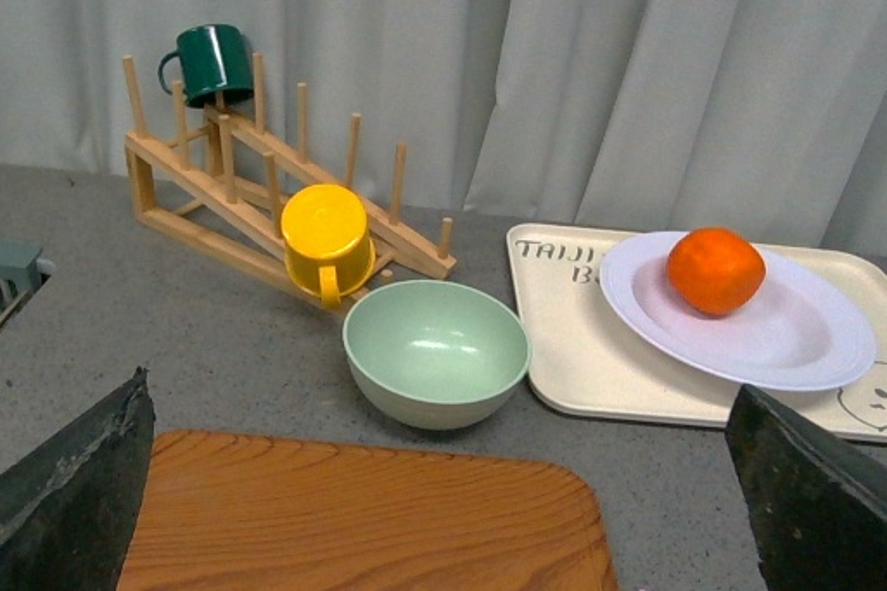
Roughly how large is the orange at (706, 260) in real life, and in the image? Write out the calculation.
True size: about 7.8 cm
Edges: (683, 237), (748, 302)
Size in the image = sqrt((748 - 683)^2 + (302 - 237)^2) = 92 px
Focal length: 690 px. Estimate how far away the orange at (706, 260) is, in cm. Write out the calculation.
Depth = focal length * true size / size in the image = 690 * 7.8 / 92 = 58.5 cm
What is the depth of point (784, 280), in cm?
67.2
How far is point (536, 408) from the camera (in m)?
0.524
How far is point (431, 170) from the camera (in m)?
0.753
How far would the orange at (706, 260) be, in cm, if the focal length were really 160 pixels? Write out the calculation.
Depth = focal length * true size / size in the image = 160 * 7.8 / 92 = 13.6 cm
